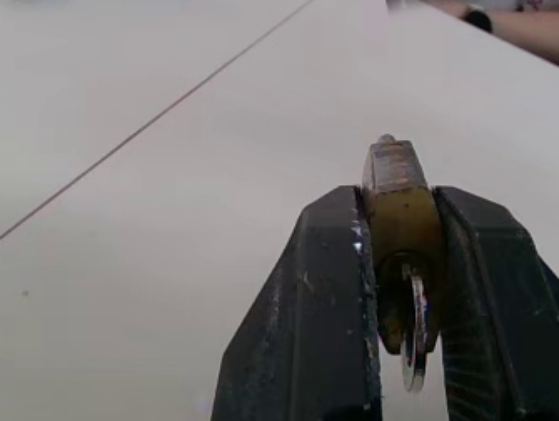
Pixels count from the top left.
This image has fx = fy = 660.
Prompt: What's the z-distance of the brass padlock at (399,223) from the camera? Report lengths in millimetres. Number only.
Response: 89

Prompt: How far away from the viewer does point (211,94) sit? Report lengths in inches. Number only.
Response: 15.4

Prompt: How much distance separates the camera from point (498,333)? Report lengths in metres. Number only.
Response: 0.065

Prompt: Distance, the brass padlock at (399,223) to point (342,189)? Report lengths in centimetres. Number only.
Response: 1.2

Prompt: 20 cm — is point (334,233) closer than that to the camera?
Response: yes

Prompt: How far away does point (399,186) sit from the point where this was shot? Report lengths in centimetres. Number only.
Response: 9.6

